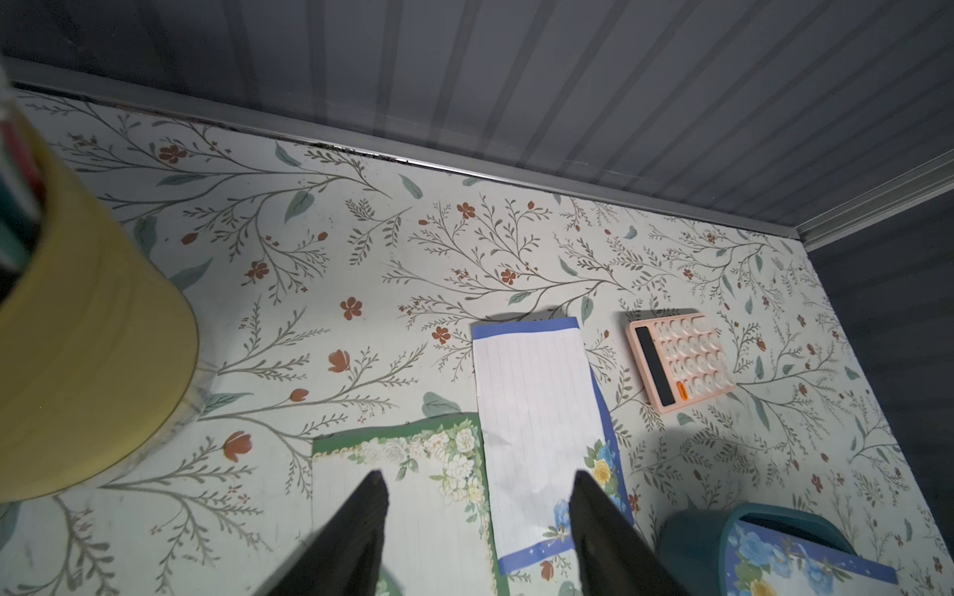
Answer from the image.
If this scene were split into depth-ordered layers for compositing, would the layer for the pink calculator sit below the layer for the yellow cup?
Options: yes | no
yes
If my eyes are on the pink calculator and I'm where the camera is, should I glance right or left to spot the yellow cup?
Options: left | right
left
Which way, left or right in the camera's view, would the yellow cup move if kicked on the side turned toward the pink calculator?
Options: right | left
left
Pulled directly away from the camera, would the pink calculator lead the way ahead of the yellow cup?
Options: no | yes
yes
